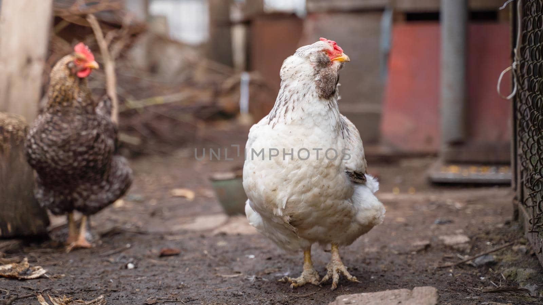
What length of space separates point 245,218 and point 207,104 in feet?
14.7

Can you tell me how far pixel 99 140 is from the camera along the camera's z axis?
3.66 m

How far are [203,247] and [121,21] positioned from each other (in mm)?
3656

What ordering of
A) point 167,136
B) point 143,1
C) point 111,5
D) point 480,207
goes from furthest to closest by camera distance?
point 143,1 > point 167,136 > point 111,5 > point 480,207

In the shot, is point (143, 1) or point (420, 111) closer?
point (420, 111)

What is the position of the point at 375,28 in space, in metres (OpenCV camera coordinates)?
(1.56, -1.86, 7.11)

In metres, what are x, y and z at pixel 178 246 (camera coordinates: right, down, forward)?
(-0.77, 0.77, 3.88)

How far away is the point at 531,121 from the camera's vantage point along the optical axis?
110 inches

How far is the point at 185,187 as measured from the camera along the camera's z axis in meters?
6.16

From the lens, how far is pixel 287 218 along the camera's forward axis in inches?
102

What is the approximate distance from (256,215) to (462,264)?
1434 mm

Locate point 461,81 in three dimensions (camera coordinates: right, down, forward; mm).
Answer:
(2319, -868, 5793)

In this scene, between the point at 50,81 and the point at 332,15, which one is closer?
the point at 50,81

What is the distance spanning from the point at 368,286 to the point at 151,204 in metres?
3.22

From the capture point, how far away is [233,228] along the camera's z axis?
4344 mm

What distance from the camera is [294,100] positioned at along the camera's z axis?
2.64m

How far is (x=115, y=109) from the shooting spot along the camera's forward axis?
4.49 metres

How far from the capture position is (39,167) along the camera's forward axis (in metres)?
3.50

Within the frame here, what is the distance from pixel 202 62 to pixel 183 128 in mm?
1630

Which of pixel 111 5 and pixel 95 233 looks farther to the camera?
pixel 111 5

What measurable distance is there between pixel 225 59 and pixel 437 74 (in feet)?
20.1

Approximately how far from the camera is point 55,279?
3049mm

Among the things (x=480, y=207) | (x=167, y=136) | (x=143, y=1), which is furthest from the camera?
(x=143, y=1)
